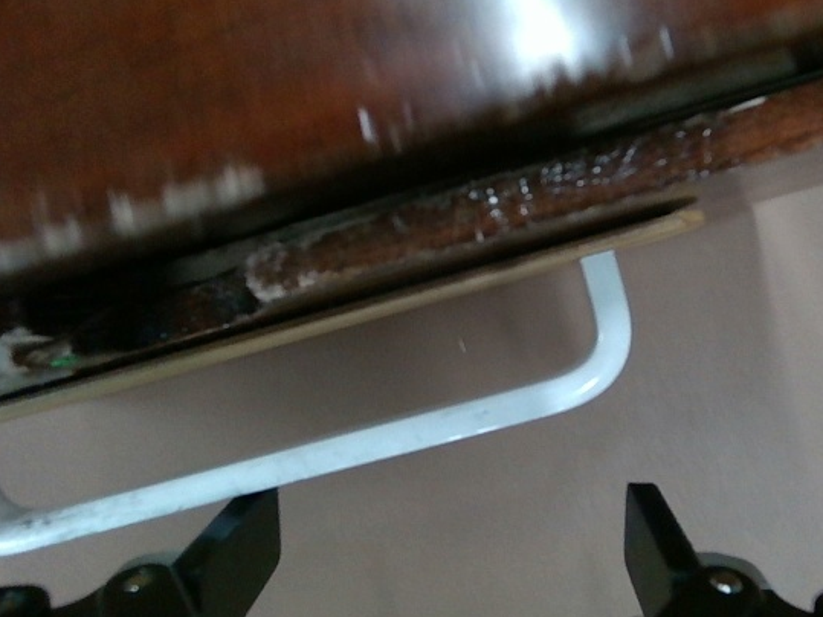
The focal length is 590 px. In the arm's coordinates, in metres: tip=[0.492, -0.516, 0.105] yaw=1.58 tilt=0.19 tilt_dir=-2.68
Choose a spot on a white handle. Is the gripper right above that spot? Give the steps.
White handle: at (23, 529)
Going straight down, the gripper lands at: (488, 441)
Gap right in the image ≈ -0.087 m
Gap up in the image ≈ 0.009 m, ignoring height (the point only appears below the landing spot because of the viewpoint)
Image right, in the arm's axes = (cos(yaw), sin(yaw)) = (cos(1.58), sin(1.58)) = (-0.009, 1.000)
Image up, in the arm's axes = (-sin(yaw), cos(yaw)) = (-1.000, -0.009)
Move = gap right × image right + gap up × image up = -0.087 × (-0.009, 1.000) + 0.009 × (-1.000, -0.009) = (-0.008, -0.087) m
Target = tip + move = (0.492, -0.516) + (-0.008, -0.087) = (0.484, -0.603) m
Length of the move = √((-0.008)² + (-0.087)²) = 0.087 m
Lined up (within 0.02 m)? 0.087 ≥ 0.02, so no
